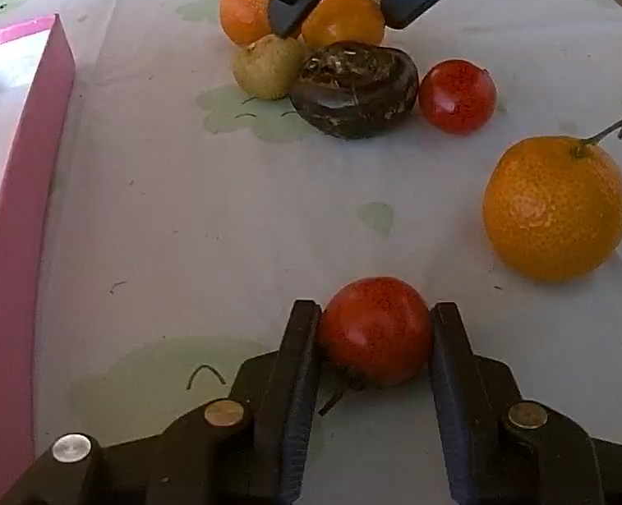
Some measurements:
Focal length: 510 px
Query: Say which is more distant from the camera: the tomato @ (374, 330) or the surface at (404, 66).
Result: the surface at (404, 66)
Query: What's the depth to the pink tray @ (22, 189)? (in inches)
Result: 5.4 in
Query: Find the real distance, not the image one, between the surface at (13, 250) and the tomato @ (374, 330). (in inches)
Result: 3.9 in
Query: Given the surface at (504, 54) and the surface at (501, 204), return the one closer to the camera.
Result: the surface at (501, 204)
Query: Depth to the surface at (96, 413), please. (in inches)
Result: 4.6 in
